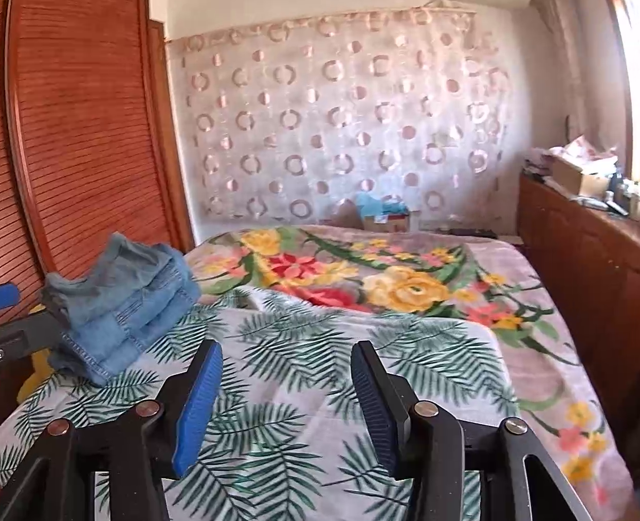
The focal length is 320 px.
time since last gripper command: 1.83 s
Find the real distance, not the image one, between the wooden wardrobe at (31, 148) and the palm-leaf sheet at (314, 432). 98.1 cm
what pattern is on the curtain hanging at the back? circles and rings
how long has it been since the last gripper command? it's been 1.83 s since the last gripper command.
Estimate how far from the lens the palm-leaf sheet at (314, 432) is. 30.9 cm
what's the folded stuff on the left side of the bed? it's a folded pile of blue denim clothing.
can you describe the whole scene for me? it's a bedroom with a bed covered in a floral sheet and a green palm-leaf one, with some folded denim on the left. there's reddish-brown wooden furniture on both sides and a pale curtain along the back. black gripper jaws with blue pads show up in the foreground.
